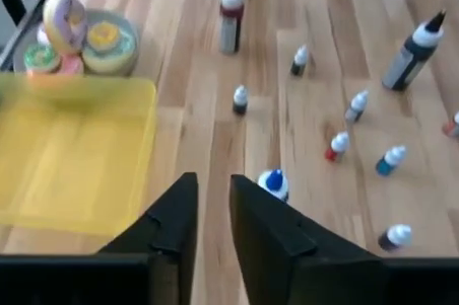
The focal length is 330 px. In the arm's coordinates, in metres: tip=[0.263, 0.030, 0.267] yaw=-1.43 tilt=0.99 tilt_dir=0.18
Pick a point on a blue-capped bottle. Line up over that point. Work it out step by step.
Blue-capped bottle: at (274, 183)
Going straight down, the gripper lands: below the picture
Error right in the picture: about 0.053 m
Error up in the picture: about 0.085 m
Picture right, in the arm's axes = (cos(yaw), sin(yaw)) = (cos(-1.43), sin(-1.43)) = (0.140, -0.990)
Picture up, in the arm's axes = (-sin(yaw), cos(yaw)) = (0.990, 0.140)
Move = error right * picture right + error up * picture up = 0.053 * (0.140, -0.990) + 0.085 * (0.990, 0.140) = (0.092, -0.041) m
Goal = tip + move = (0.263, 0.030) + (0.092, -0.041) = (0.355, -0.011) m
Length of the move = sqrt(0.092^2 + (-0.041)^2) = 0.101 m
Lined up before the move (within 0.02 m)? 0.101 >= 0.02, so no
